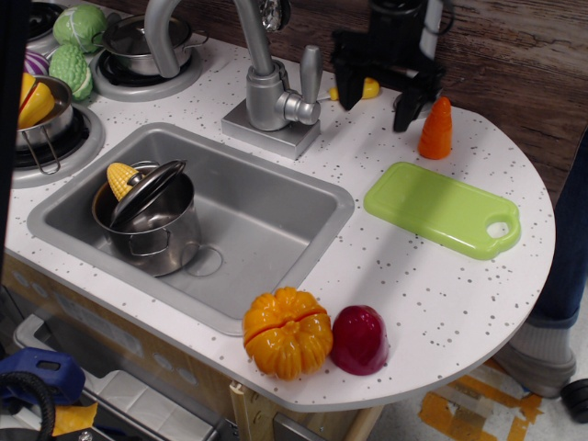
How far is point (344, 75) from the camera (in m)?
0.483
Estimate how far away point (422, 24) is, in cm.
45.7
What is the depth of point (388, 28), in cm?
43.1
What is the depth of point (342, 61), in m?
0.476
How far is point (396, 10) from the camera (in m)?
0.413
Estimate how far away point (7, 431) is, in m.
0.268
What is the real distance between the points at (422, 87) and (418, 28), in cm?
4.9
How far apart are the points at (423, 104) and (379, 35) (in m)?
0.076
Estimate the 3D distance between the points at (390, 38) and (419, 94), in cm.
5.0
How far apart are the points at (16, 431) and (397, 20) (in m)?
0.363
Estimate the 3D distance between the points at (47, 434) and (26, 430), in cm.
1.1
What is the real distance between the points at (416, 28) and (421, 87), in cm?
4.8
